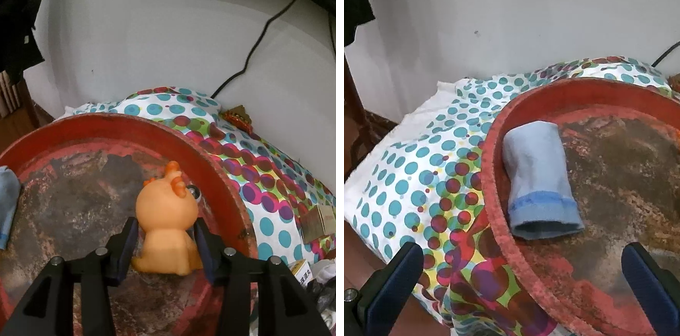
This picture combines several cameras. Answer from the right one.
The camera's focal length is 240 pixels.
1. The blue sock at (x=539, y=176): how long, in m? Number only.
0.092
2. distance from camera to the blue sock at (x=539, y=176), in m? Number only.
0.157
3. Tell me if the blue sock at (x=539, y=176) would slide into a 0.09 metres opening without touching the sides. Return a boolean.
True
